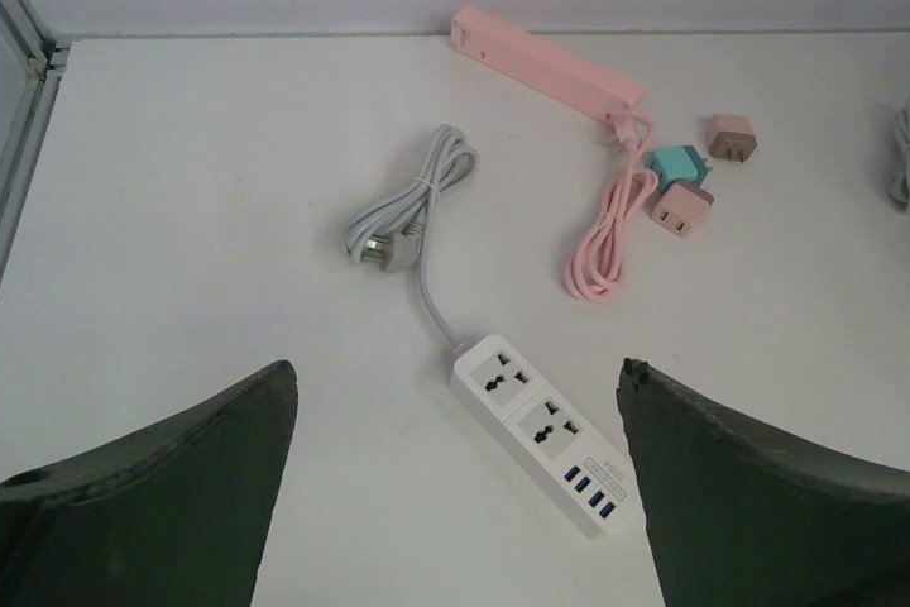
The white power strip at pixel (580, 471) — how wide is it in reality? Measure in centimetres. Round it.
approx. 5 cm
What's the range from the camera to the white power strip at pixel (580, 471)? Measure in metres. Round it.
approx. 0.36 m
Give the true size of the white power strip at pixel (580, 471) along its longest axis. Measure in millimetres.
approx. 157 mm
